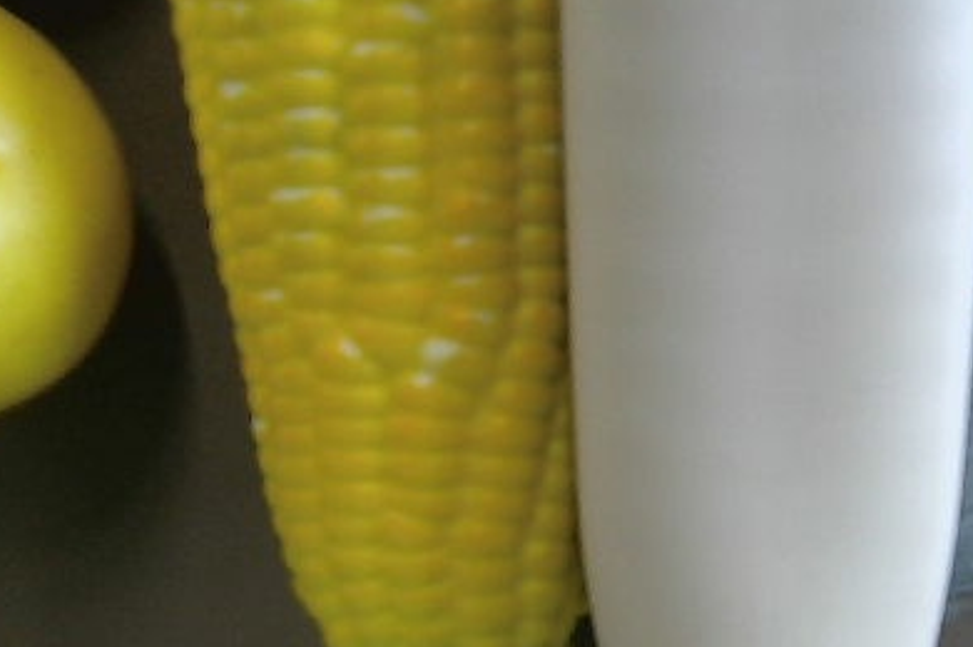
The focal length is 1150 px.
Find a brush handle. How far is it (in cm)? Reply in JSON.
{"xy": [782, 11], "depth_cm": 8.7}
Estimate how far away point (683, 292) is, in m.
0.093
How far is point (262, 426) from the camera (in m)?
0.120
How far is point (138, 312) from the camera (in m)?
0.168
